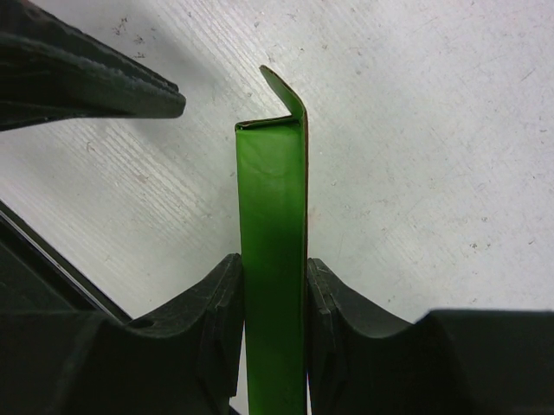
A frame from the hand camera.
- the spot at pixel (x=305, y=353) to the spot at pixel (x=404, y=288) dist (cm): 12.2
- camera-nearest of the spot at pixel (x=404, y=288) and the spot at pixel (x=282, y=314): spot at pixel (x=282, y=314)
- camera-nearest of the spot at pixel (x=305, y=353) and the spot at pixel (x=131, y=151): spot at pixel (x=305, y=353)
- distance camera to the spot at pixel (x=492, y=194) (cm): 21.3
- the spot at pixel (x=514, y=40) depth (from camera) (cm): 19.7
